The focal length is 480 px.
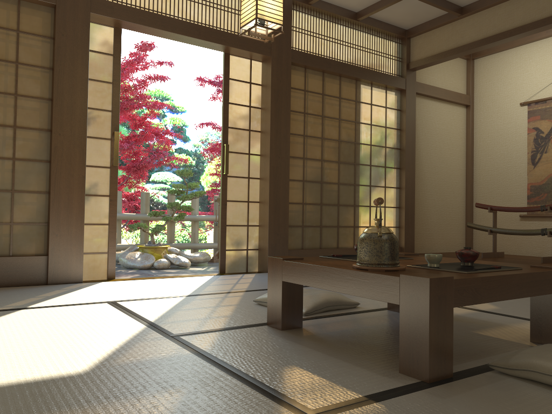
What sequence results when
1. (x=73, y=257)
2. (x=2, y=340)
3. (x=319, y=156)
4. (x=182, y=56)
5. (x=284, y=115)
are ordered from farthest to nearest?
(x=182, y=56), (x=319, y=156), (x=284, y=115), (x=73, y=257), (x=2, y=340)

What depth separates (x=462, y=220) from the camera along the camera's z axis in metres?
6.80

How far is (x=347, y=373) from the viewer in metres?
1.68

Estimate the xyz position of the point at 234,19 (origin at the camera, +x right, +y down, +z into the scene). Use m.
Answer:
(-0.42, -1.89, 4.81)

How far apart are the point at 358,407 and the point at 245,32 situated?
261 cm

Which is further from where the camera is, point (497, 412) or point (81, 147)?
point (81, 147)

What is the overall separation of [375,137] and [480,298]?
170 inches

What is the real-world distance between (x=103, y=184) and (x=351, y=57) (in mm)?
3250

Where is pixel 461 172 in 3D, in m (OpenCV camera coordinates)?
(2.64, -0.50, 6.81)

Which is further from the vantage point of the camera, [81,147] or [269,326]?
[81,147]

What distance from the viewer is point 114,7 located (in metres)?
4.06

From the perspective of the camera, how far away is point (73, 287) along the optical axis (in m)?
3.63

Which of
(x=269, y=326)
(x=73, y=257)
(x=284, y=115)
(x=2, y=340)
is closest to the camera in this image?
(x=2, y=340)

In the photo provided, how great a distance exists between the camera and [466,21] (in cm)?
546

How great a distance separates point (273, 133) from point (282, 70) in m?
0.68

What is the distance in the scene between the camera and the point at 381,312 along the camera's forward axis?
2.81m

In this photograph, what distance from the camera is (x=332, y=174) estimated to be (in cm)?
550

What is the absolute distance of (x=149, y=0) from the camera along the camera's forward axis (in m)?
4.32

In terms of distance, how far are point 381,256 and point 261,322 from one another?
0.87 meters

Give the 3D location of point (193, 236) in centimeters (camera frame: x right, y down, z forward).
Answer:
(-128, 46, 743)

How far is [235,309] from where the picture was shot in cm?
283

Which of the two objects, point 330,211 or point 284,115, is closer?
point 284,115

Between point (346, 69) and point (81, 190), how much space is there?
10.7 ft
